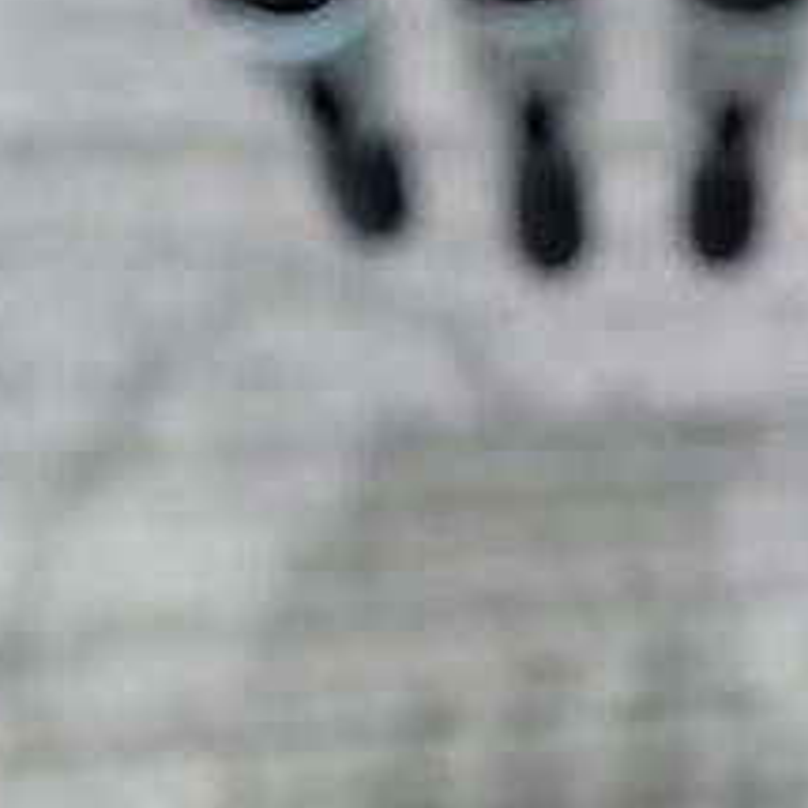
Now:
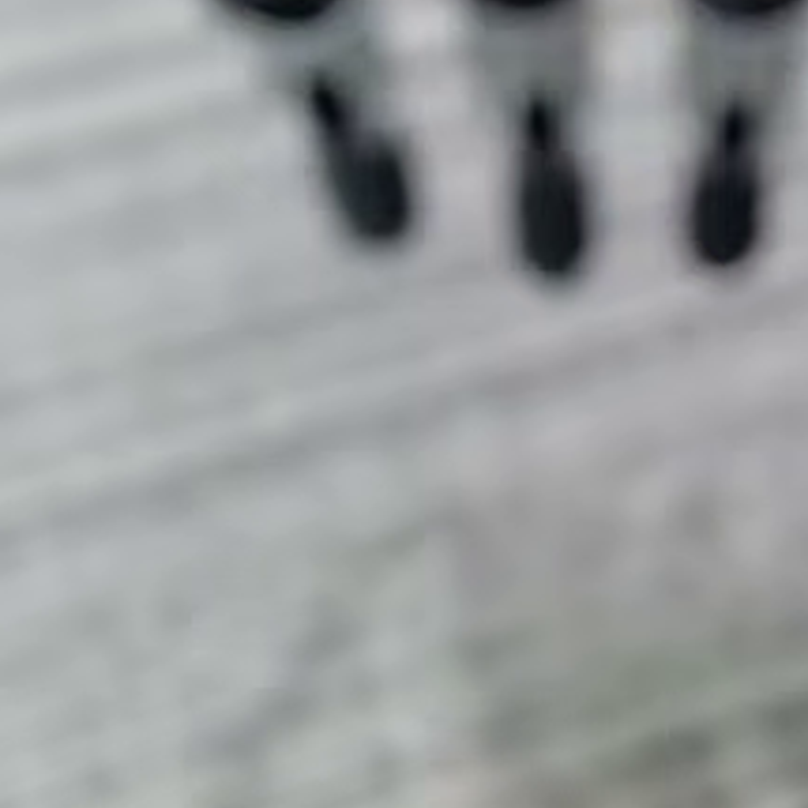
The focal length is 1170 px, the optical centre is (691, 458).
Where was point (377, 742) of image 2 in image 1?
[149, 428]
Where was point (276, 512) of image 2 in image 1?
[115, 198]
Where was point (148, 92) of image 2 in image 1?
out of view
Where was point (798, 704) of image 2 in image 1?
[526, 501]
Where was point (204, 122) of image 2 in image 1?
out of view
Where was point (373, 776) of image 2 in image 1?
[138, 455]
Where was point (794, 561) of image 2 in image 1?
[568, 381]
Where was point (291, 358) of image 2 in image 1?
[170, 56]
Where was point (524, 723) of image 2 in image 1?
[284, 449]
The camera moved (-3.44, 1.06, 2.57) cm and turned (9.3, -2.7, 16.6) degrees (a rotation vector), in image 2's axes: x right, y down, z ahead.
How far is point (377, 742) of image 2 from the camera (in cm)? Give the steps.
Match in image 1: (149, 428)
Lens distortion: small
With the camera's turn undone = (149, 428) rotated by (-9.3, 2.7, -16.6) degrees = (245, 764)
Shift in x = 245 - 377 = -132 px
Pixels from centre = 245 - 691 = -446 px
Depth = (focal length · move right - pixels from centre · move ahead) / shift = (1170 · (-3.44) - (-446) · 2.57) / (-132) = (-4024.8 - (-1146.22)) / (-132) = -2878.58 / (-132) = 21.8 cm
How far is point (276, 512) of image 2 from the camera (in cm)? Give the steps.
Match in image 1: (115, 198)
Lens distortion: small
With the camera's turn undone = (115, 198) rotated by (-9.3, 2.7, -16.6) degrees = (166, 553)
Shift in x = 166 - 276 = -110 px
Pixels from centre = 166 - 691 = -525 px
Depth = (focal length · move right - pixels from centre · move ahead) / shift = (1170 · (-3.44) - (-525) · 2.57) / (-110) = (-4024.8 - (-1349.25)) / (-110) = -2675.55 / (-110) = 24.3 cm
